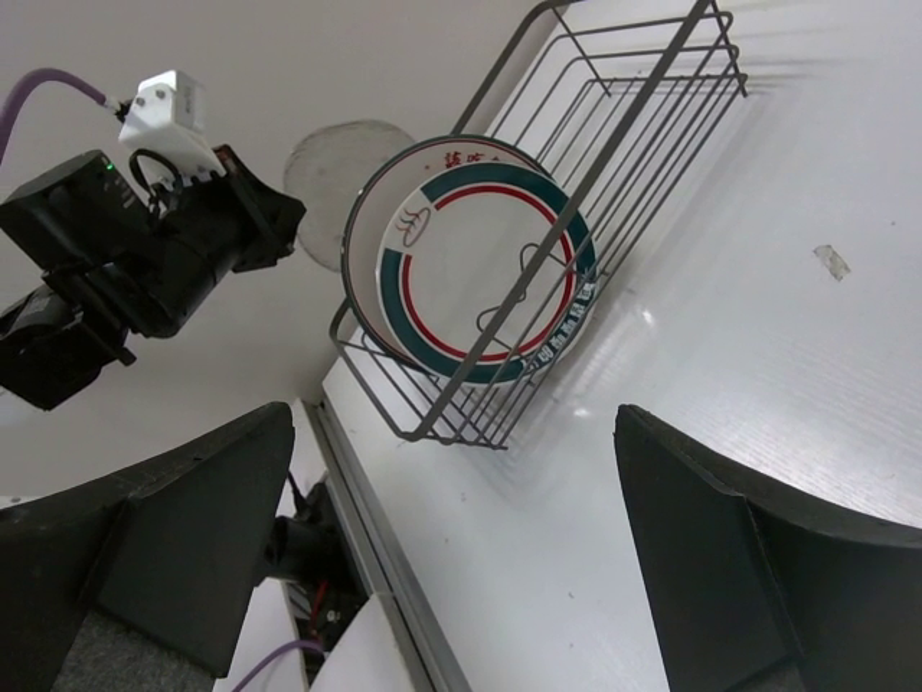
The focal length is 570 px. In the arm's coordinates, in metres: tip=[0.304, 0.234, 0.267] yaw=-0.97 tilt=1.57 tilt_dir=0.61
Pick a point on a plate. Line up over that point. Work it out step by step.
Plate: at (466, 234)
Going straight down, the gripper lands at: (808, 604)
Gap right in the picture ≈ -0.119 m
Gap up in the picture ≈ 0.274 m
Picture right, in the arm's axes = (cos(yaw), sin(yaw)) = (cos(-0.97), sin(-0.97)) = (0.565, -0.825)
Picture up, in the arm's axes = (-sin(yaw), cos(yaw)) = (0.825, 0.565)
Move = gap right · picture right + gap up · picture up = -0.119 · (0.565, -0.825) + 0.274 · (0.825, 0.565) = (0.159, 0.253) m
Goal = tip + move = (0.304, 0.234) + (0.159, 0.253) = (0.463, 0.487) m
Distance to move = √(0.159² + 0.253²) = 0.299 m
Already lined up (within 0.02 m)? 0.299 ≥ 0.02, so no
